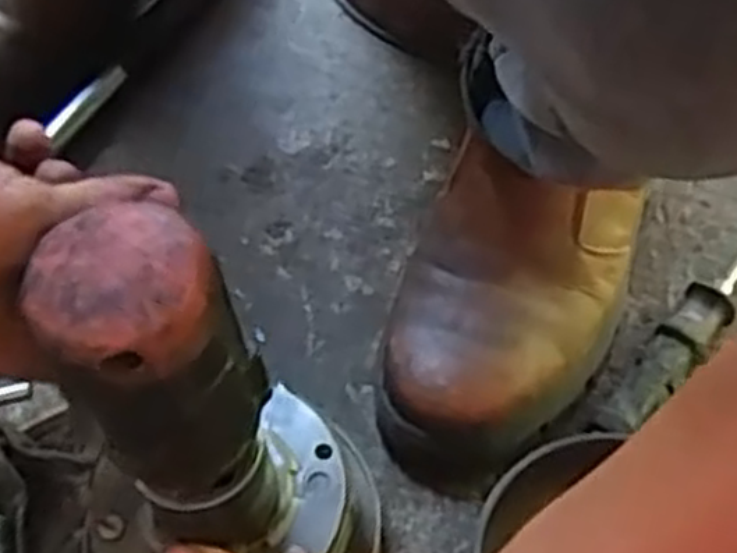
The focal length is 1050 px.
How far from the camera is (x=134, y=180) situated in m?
0.38

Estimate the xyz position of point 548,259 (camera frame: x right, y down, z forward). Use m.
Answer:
(0.090, -0.008, 0.525)

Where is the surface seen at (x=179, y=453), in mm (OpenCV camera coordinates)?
(-62, 58, 350)

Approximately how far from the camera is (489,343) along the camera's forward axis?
511 millimetres

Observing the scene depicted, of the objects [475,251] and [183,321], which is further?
[475,251]

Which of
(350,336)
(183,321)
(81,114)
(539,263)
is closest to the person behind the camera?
(183,321)

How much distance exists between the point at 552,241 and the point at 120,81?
0.31 m

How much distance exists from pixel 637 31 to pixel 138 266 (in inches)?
7.18

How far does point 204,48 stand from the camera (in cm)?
70.0

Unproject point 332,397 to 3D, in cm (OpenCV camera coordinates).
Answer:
(-1.9, 6.5, 56.4)

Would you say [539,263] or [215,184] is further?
[215,184]

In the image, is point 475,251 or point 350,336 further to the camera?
point 350,336

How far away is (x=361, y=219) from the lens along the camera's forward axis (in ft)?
2.04

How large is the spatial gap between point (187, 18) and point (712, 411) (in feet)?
1.60

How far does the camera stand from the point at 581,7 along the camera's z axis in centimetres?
18.4

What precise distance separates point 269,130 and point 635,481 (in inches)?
15.40

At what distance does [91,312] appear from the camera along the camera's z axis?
1.005ft

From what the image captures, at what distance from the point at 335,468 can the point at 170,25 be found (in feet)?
1.19

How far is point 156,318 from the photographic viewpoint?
30.9 cm

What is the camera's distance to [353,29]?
702mm

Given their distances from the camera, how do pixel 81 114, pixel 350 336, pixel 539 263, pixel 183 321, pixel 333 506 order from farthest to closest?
pixel 81 114, pixel 350 336, pixel 539 263, pixel 333 506, pixel 183 321

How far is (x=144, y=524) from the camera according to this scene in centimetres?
44.9

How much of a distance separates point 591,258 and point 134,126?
0.987 ft
